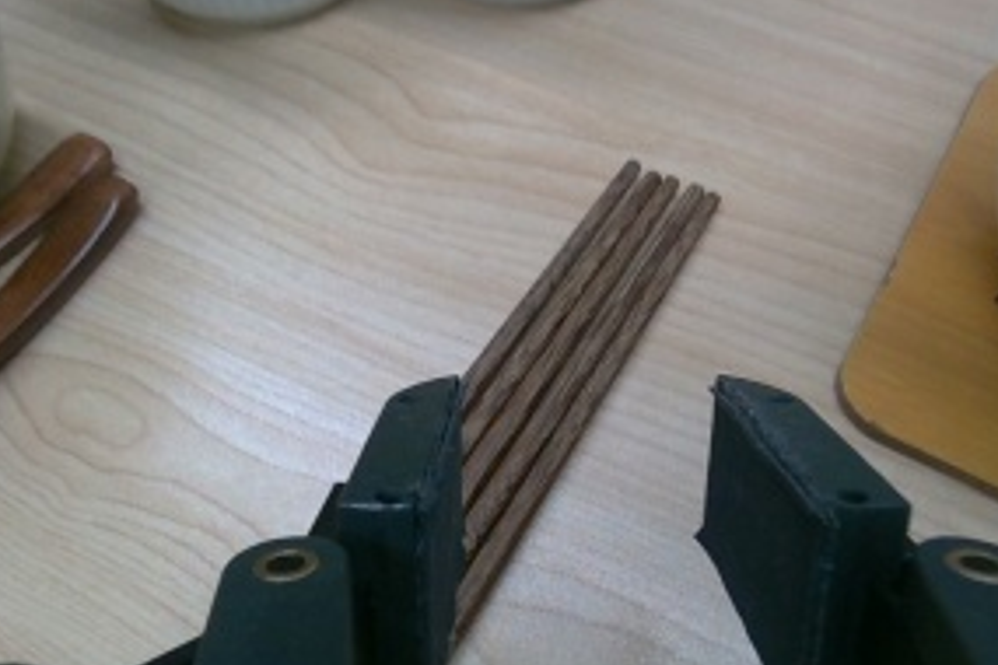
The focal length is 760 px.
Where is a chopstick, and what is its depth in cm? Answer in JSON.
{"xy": [555, 358], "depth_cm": 17.3}
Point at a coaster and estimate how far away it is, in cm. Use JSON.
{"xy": [964, 386], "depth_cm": 16.8}
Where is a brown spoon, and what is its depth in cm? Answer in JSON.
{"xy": [85, 229], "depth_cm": 19.4}
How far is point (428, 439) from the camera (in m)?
0.09
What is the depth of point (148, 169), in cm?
21.3
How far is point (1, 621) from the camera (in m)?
0.15
